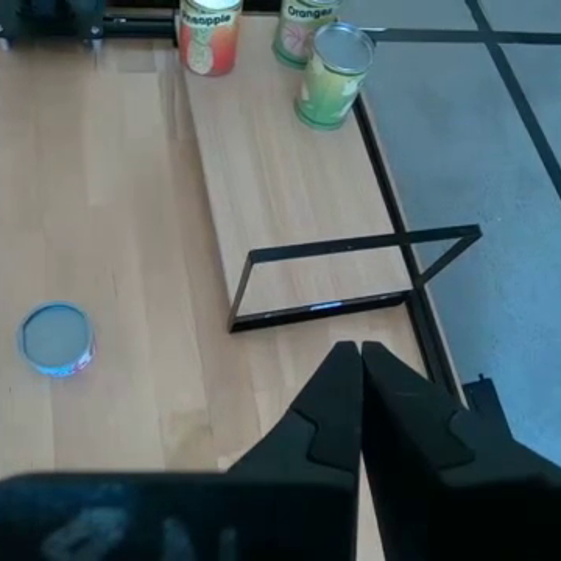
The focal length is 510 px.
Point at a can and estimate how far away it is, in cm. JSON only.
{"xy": [338, 64], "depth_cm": 52.6}
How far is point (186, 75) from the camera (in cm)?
59.8
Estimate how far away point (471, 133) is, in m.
1.936
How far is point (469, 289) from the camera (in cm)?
163.7
